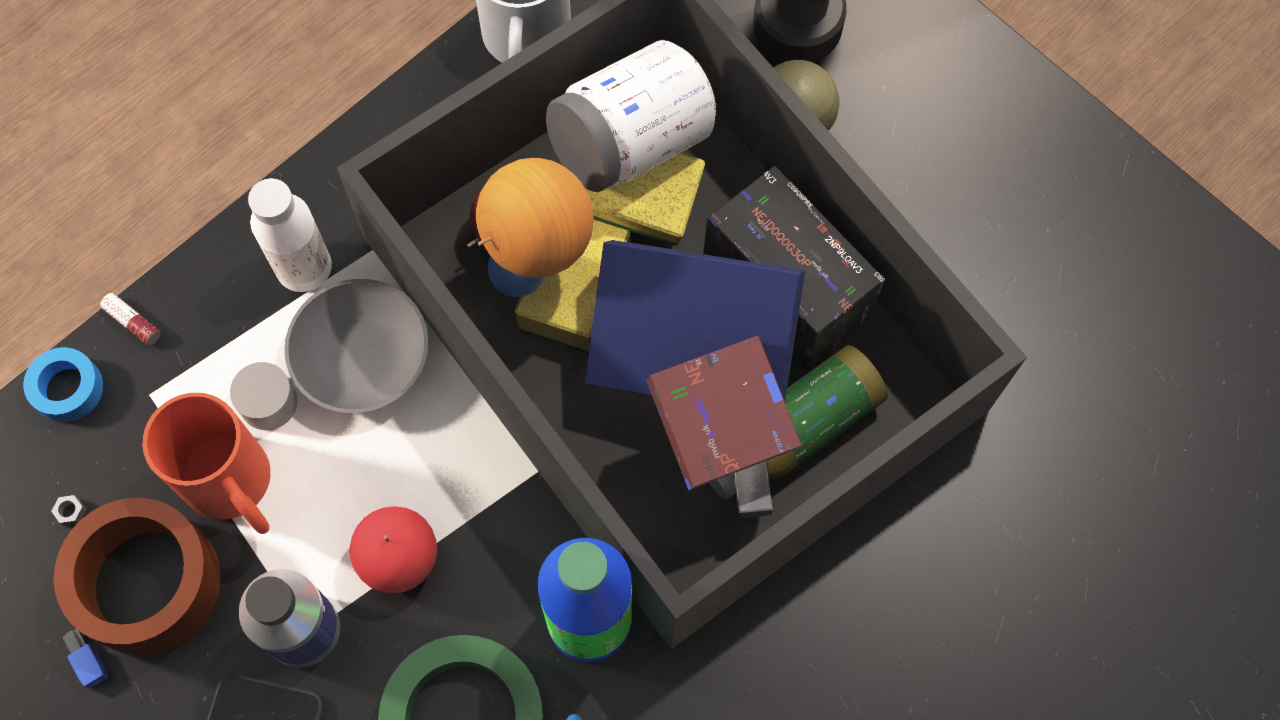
(1) How far off is the block located at (753, 491) from whoever took this picture? A rough figure will do. Tell me briefly.
Solution: I'd estimate 109 cm.
(2) How far off is the plug located at (84, 659) from whoever took this picture? A rough figure will do. Tell me briefly.
Solution: I'd estimate 109 cm.
(3) How far off is point (71, 310) from whoever took this picture? A rough figure will do. Tell me briefly.
Solution: I'd estimate 212 cm.
(4) How far off is the bottle located at (586, 598) from whoever took this picture? A rough figure will do. Tell me briefly.
Solution: I'd estimate 96 cm.
(5) How far off is point (912, 574) from whoever took this picture? A rough figure will do. Tell me briefly.
Solution: I'd estimate 113 cm.
(6) How far off is point (632, 222) from whoever took this picture? A rough figure will do. Tell me briefly.
Solution: I'd estimate 116 cm.
(7) distance camera point (670, 31)
A rough figure will do. Tell me briefly.
Solution: Around 123 cm.
(8) Please report the distance between the lens and point (522, 668). A rough figure will do. Tell me briefly.
Solution: Estimated at 108 cm.
